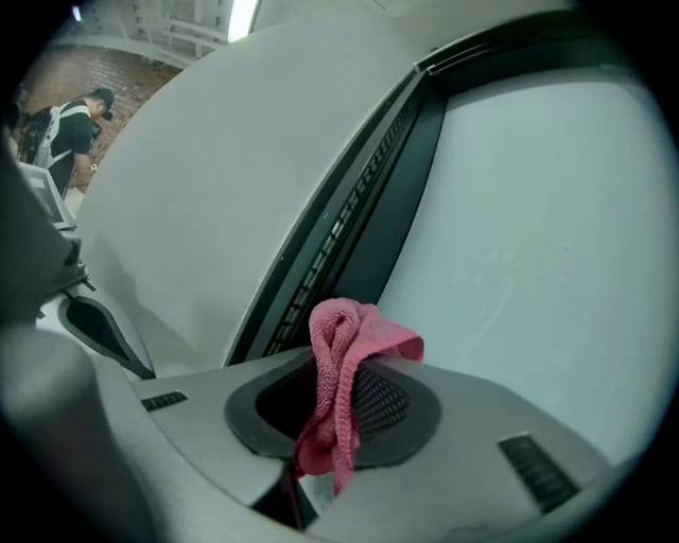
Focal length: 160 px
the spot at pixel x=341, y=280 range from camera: 134 millimetres
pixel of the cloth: x=340, y=383
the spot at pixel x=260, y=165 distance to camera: 163 millimetres
